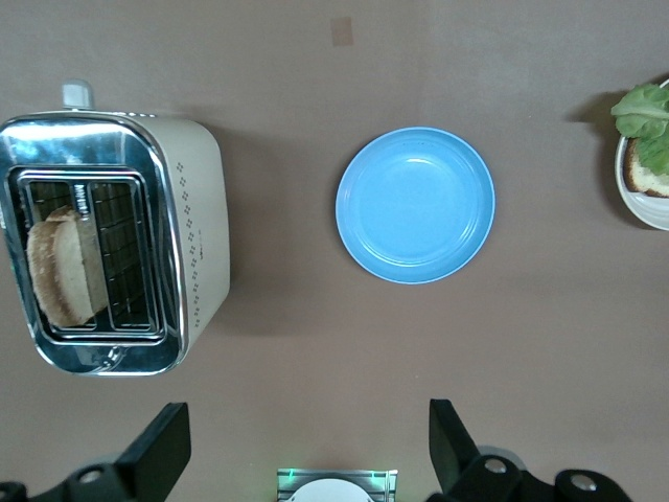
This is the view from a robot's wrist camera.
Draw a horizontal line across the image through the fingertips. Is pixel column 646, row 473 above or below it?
below

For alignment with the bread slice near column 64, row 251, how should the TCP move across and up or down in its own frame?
21.6 centimetres to the left, 5.0 centimetres up

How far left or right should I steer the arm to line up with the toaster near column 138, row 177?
15.9 centimetres to the left

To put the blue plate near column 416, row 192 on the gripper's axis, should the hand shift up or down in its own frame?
up

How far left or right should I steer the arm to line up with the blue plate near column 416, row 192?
11.0 centimetres to the right

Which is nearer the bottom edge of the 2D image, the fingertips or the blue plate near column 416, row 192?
the fingertips

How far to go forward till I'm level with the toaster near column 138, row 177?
18.7 centimetres

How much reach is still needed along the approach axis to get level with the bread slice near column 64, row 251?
17.2 centimetres

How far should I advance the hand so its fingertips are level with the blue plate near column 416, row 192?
36.4 centimetres

